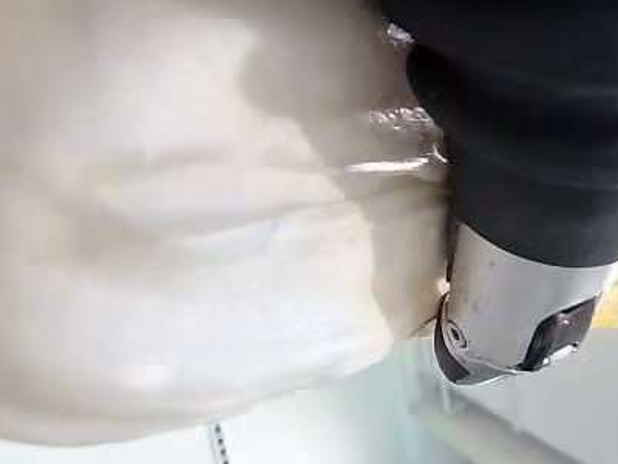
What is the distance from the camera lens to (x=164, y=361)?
76 millimetres

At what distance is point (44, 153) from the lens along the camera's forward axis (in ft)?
0.207

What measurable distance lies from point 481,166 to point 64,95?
0.202ft

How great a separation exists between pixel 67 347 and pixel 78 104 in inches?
1.38

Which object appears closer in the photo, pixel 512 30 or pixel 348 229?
pixel 512 30

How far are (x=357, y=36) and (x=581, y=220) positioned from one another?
45 mm

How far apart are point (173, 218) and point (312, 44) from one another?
35mm

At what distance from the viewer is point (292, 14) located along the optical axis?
0.229ft

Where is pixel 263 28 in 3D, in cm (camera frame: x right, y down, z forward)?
(-0.7, -3.1, 6.9)

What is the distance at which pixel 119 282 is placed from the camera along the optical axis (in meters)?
0.069

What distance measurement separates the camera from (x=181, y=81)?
6.6cm

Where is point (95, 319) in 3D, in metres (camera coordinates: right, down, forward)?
(-0.031, 0.013, 0.069)

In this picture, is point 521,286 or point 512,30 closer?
point 512,30

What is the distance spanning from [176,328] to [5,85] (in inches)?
1.66

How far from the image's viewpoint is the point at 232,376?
0.269 ft

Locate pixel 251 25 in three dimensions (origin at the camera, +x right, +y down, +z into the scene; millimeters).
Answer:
(-9, -31, 68)

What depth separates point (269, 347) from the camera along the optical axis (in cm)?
8.2

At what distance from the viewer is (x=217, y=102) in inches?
2.74

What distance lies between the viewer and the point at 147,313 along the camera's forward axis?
7.1 centimetres
